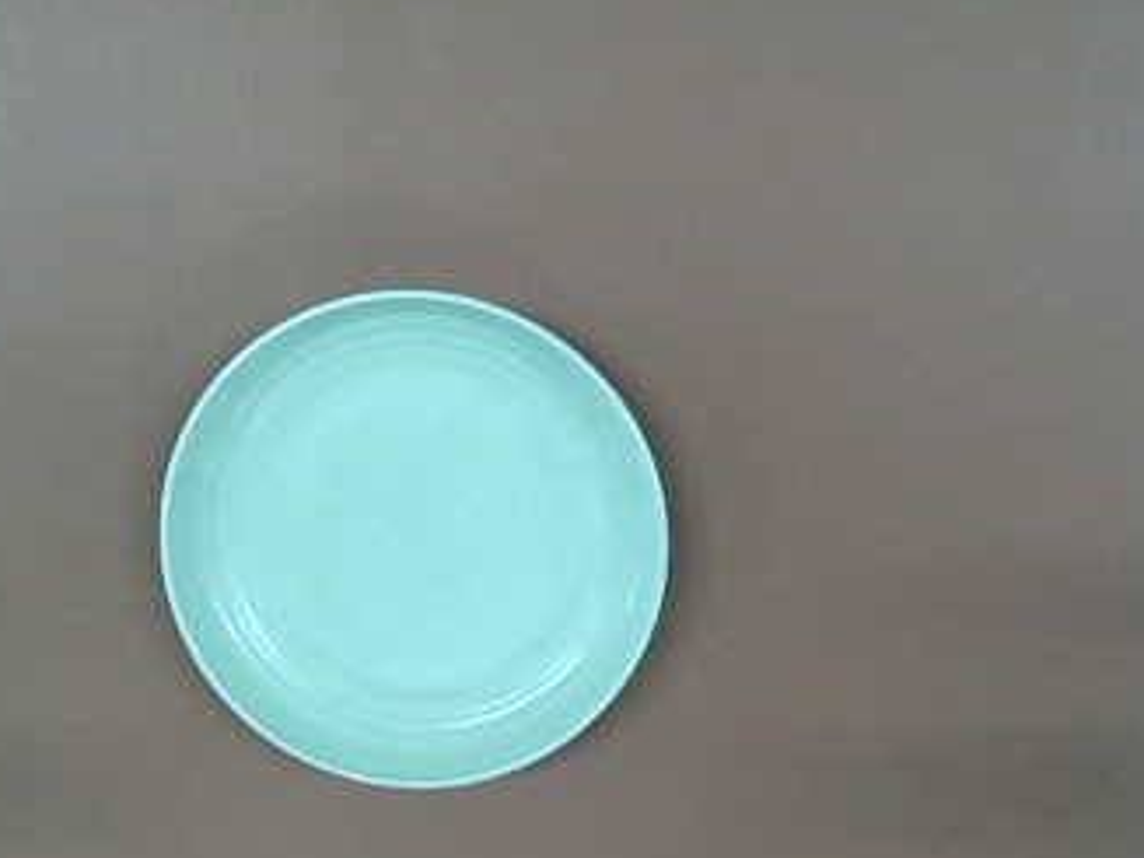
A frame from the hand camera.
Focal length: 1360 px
**Question:** Measure the width of the green plate from the image.
**Answer:** 198 millimeters

**Question:** Find the distance between the green plate and the camera.
**Answer:** 545 millimeters

